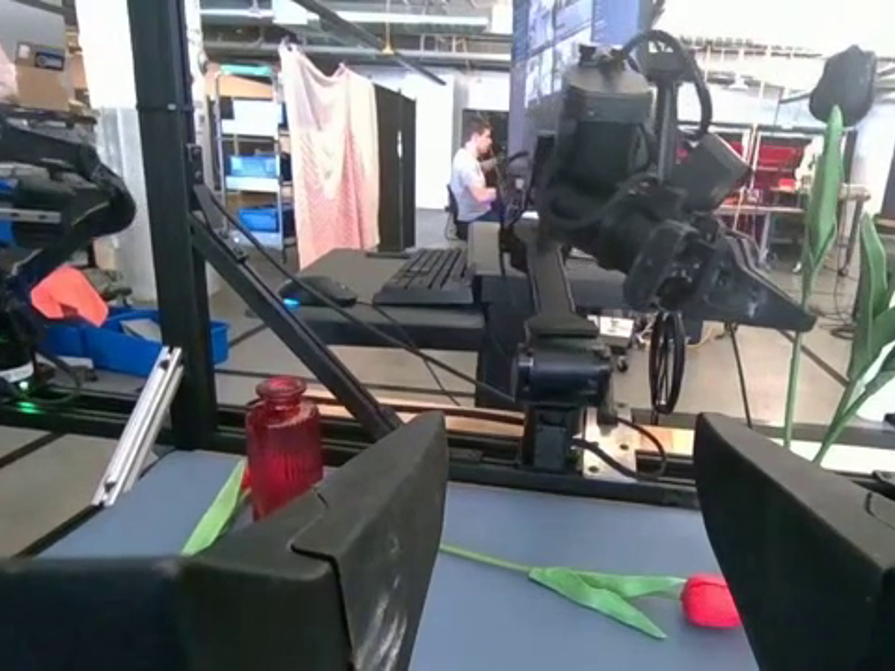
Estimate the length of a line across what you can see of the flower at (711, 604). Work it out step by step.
Physical span ≈ 3.3 cm
Endpoints: (711, 576), (711, 627)
Apparent span = 627 - 576 = 51 px
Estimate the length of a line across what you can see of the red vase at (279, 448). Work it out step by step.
Physical span ≈ 5.0 cm
Endpoints: (248, 448), (321, 448)
Apparent span = 321 - 248 = 73 px
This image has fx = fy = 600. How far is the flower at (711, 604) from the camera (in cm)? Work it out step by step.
Depth = focal length * physical span / apparent span = 600 * 3.3 / 51 = 38.8 cm
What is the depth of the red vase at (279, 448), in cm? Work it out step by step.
Depth = focal length * physical span / apparent span = 600 * 5.0 / 73 = 41.1 cm
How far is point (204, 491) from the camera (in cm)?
53.9
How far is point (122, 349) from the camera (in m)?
2.792
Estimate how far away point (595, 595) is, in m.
0.432
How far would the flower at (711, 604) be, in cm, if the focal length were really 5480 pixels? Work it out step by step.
Depth = focal length * physical span / apparent span = 5480 * 3.3 / 51 = 354.6 cm
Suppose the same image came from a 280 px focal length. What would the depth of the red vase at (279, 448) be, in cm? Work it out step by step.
Depth = focal length * physical span / apparent span = 280 * 5.0 / 73 = 19.2 cm
